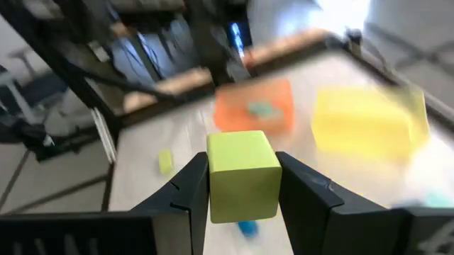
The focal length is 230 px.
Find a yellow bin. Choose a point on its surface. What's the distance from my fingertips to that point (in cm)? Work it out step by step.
Where the fingertips would meet: at (248, 165), depth ≈ 10.9 cm
Yellow bin: at (369, 120), depth ≈ 49.2 cm
Ahead = object depth − fingertip depth = 49.2 − 10.9 = 38.3 cm
Right of the fingertips ≈ 29.9 cm
Down from the fingertips ≈ -3.1 cm
Total distance = √(ahead² + right² + down²) = √(38.3² + 29.9² + (-3.1)²) = 48.7 cm
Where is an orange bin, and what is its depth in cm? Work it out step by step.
Pixel: (270, 92)
Edge pixels: (216, 106), (293, 106)
Size in pixels = 293 − 216 = 77 px
Actual size ≈ 18.8 cm
Depth = focal length × actual size ÷ size in pixels = 230 × 18.8 ÷ 77 = 56.2 cm
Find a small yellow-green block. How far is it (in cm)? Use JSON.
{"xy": [166, 160], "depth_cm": 57.4}
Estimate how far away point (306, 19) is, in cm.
265.2
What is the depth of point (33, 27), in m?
0.489
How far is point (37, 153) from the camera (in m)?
0.722
